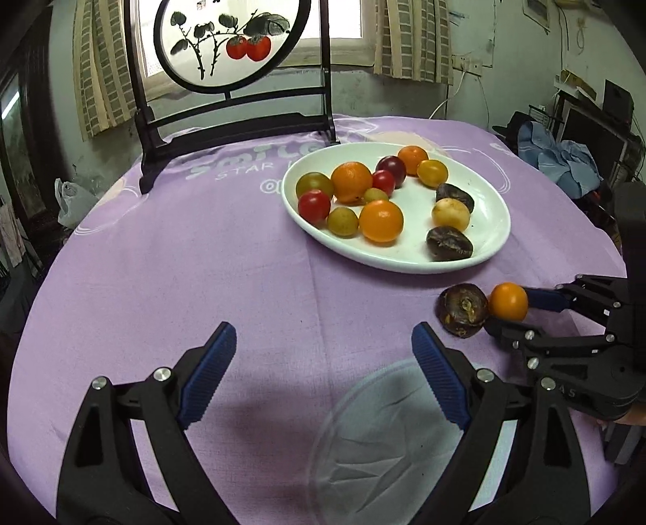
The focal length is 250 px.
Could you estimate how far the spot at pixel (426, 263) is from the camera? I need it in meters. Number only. 0.163
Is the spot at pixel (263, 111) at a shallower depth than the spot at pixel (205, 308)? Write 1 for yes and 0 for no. 0
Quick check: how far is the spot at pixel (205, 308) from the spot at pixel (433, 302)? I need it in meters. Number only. 0.181
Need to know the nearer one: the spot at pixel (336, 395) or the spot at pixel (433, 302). spot at pixel (336, 395)
